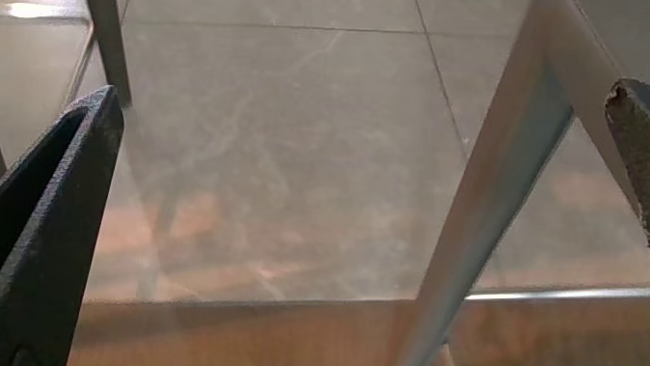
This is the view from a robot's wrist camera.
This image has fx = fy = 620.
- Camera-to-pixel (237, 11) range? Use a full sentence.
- The camera sees pixel (237, 11) at a depth of 125 cm.
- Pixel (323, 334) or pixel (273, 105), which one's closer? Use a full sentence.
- Between pixel (273, 105) and pixel (323, 334), the lens is nearest to pixel (323, 334).
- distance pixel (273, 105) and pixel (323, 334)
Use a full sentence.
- Between pixel (273, 105) and pixel (323, 334), the distance is 43 cm.
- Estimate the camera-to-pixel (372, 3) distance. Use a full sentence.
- Pixel (372, 3) lies at roughly 133 cm from the camera.
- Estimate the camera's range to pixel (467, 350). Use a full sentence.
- Looking through the camera, pixel (467, 350) is about 82 cm away.
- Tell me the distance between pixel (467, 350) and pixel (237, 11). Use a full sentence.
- Pixel (237, 11) lies at a distance from pixel (467, 350) of about 80 cm.
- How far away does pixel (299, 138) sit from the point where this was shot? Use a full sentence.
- Relative to the camera, pixel (299, 138) sits at a depth of 104 cm.
